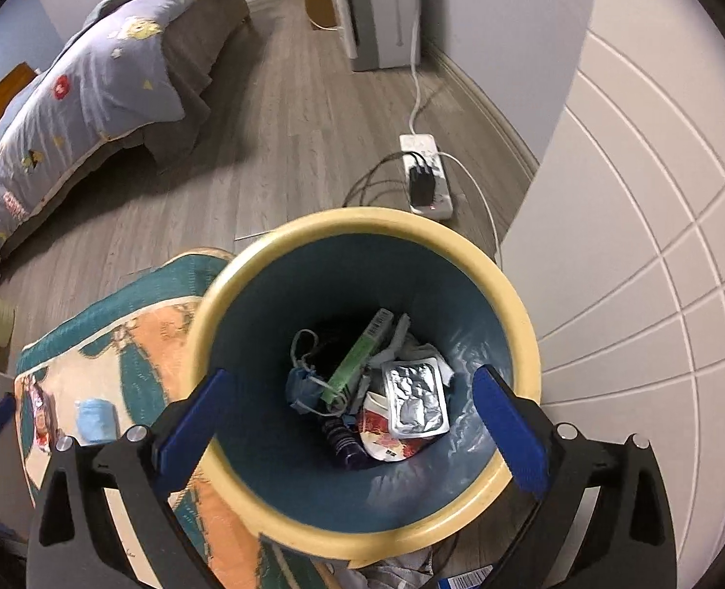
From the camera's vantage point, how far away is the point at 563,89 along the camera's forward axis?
0.32m

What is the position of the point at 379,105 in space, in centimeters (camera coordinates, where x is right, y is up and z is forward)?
(4.9, 50.9, 69.6)

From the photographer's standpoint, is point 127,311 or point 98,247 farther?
point 98,247

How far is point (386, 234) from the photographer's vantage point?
0.23 meters

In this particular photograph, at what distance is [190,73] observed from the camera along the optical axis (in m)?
0.61

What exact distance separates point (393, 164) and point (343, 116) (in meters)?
0.24

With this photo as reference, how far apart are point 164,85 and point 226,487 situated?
2.558 feet

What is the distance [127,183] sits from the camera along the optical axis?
0.72 metres

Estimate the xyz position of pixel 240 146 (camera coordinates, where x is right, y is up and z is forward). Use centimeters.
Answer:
(-32.5, 39.9, 69.3)

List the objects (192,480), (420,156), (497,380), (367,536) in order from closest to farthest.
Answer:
(497,380) → (367,536) → (192,480) → (420,156)

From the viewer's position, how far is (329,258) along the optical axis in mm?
260

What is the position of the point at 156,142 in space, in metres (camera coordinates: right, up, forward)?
(-0.589, 0.436, 0.634)

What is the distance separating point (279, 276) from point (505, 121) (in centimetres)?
60.2

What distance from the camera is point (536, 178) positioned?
297 mm

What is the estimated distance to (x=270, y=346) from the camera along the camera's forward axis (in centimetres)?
29.9

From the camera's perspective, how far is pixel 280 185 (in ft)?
2.01

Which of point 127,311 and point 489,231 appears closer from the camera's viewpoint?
point 127,311

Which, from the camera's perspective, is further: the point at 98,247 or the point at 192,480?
the point at 98,247

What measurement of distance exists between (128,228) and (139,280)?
0.59 m

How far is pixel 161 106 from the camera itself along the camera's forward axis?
49.9 centimetres

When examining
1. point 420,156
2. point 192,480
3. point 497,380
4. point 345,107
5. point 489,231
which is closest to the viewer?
point 497,380

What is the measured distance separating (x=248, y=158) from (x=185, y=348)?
619mm

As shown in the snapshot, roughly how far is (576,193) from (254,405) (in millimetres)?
378
